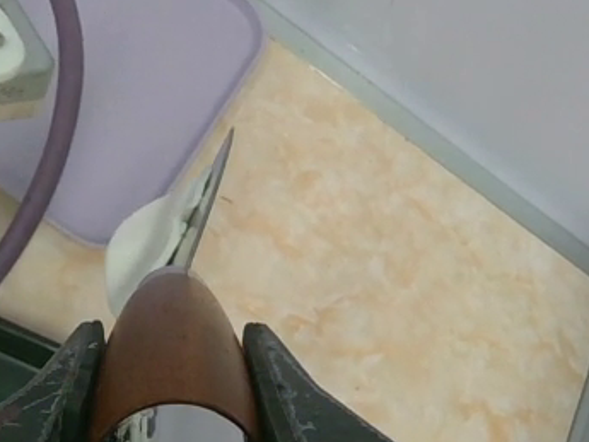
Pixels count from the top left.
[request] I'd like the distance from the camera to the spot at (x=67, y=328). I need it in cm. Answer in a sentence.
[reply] The spot at (x=67, y=328) lies at roughly 43.2 cm from the camera.
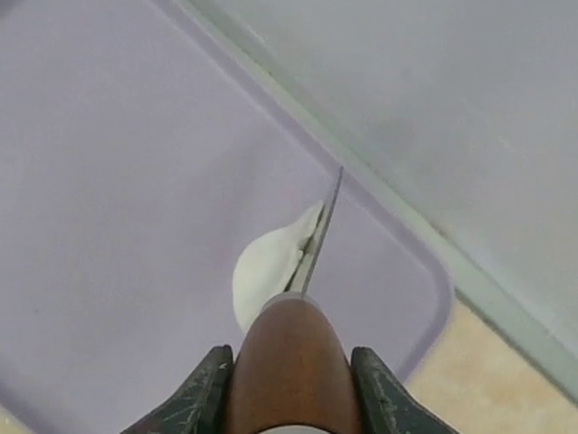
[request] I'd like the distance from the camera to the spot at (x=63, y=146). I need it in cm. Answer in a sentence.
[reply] The spot at (x=63, y=146) lies at roughly 34.2 cm from the camera.
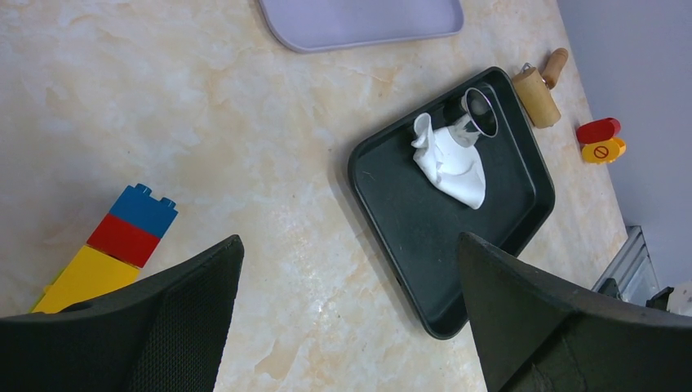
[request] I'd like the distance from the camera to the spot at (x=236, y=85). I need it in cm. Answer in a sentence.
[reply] The spot at (x=236, y=85) lies at roughly 31.3 cm from the camera.
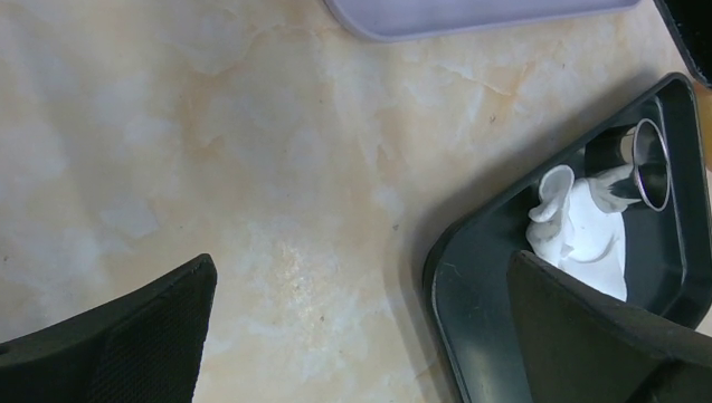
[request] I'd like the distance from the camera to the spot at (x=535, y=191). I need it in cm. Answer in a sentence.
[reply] The spot at (x=535, y=191) lies at roughly 33.7 cm from the camera.
